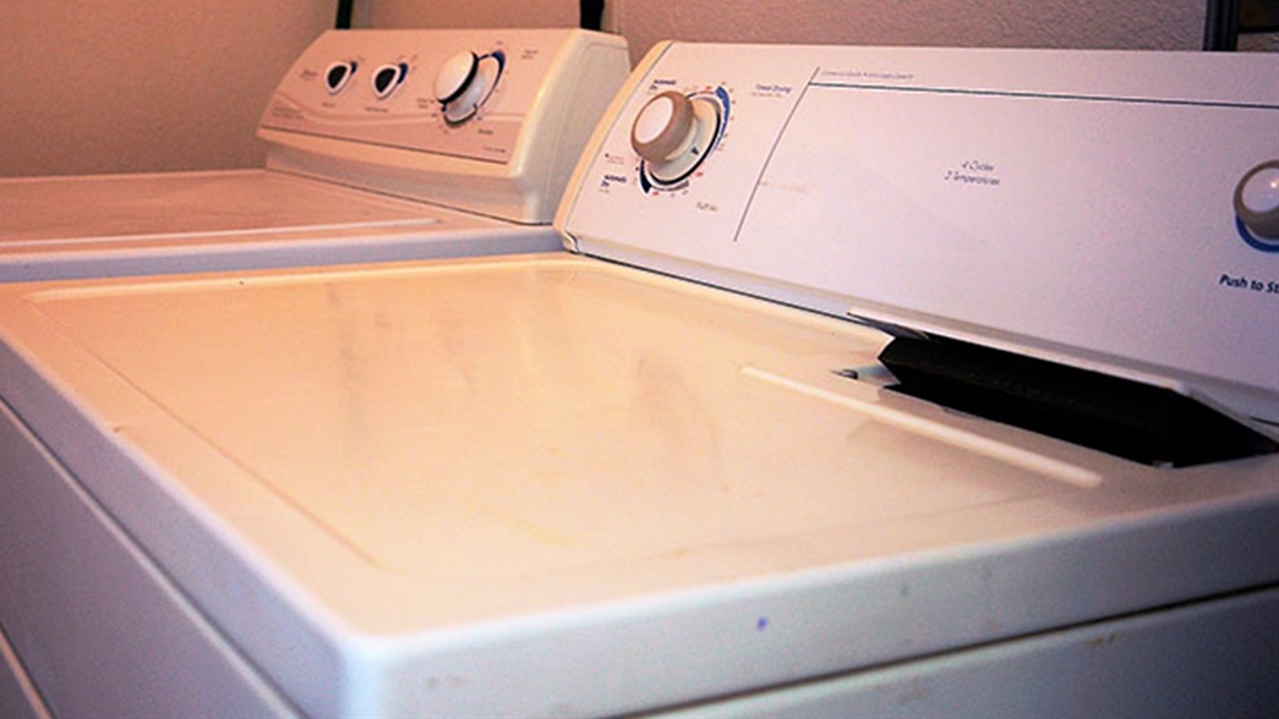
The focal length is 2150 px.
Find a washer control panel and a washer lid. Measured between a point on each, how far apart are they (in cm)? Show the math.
Washer control panel: at (448, 113), depth ≈ 196.1 cm
Washer lid: at (135, 209), depth ≈ 194.9 cm
Offset across the image ≈ 29.6 cm
Depth offset = 196.1 − 194.9 = 1.2 cm
Distance = √(offset across the image² + depth offset²) = √(29.6² + 1.2²) = 29.6 cm
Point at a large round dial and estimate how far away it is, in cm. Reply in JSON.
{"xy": [674, 135], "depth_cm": 166.0}
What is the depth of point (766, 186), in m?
1.59
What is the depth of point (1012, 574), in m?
1.15
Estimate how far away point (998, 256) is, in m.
1.42
